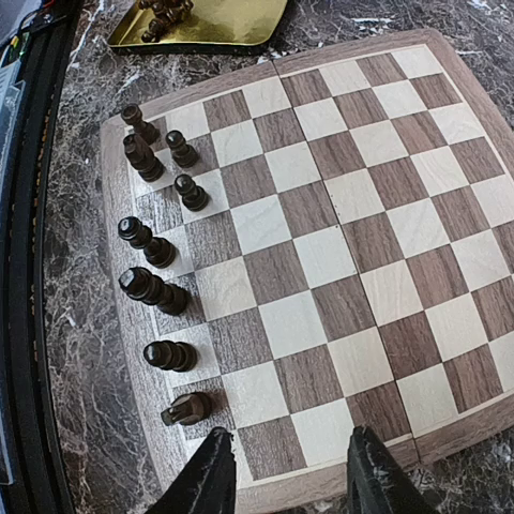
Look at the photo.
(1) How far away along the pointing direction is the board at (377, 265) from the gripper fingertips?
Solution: 11.7 centimeters
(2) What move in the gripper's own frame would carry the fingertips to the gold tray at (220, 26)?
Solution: 6.9 centimeters left, then 15.9 centimeters up, then 30.6 centimeters forward
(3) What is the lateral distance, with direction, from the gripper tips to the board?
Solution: 4.8 centimeters right
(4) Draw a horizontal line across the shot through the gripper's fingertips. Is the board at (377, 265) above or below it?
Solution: above
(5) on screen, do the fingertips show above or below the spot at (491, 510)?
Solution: above
